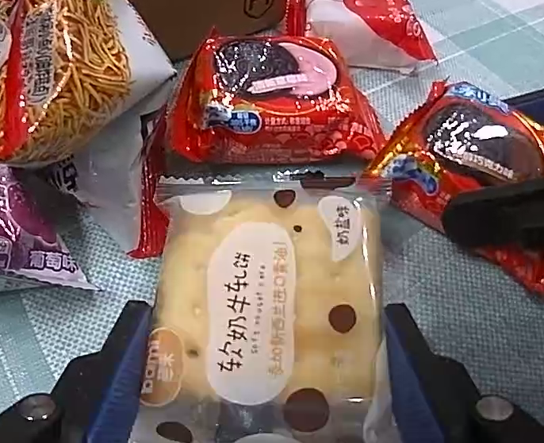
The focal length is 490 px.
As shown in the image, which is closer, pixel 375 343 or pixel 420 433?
pixel 420 433

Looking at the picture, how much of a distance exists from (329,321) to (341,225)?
2.8 centimetres

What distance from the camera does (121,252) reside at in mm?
189

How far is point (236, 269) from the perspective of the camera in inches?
4.82

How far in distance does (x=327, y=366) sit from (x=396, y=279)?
91 millimetres

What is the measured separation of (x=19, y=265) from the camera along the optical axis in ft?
0.52

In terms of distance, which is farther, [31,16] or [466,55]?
[466,55]

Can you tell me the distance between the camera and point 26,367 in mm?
156

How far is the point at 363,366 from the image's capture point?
10.9 centimetres

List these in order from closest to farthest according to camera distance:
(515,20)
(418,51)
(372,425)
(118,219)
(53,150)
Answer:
(372,425) < (53,150) < (118,219) < (418,51) < (515,20)

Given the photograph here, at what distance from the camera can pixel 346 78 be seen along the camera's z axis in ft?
0.70

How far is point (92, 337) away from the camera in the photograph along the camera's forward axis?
0.17 metres

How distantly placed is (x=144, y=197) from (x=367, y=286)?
99mm

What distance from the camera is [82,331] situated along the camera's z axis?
16.8 centimetres

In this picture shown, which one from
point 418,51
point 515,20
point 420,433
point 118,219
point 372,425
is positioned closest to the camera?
point 420,433

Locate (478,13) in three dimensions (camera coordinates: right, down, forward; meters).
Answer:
(0.161, -0.158, 0.328)

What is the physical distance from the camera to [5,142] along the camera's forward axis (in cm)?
10.9

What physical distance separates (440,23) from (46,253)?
0.30m

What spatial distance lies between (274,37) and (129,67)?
0.09 metres

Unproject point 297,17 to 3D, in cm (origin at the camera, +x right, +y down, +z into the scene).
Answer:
(1.5, -11.7, 26.4)

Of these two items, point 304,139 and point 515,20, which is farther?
point 515,20

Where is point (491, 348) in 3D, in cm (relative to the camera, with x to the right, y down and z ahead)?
(8.6, 5.1, 17.5)

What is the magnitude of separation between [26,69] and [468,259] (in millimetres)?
182
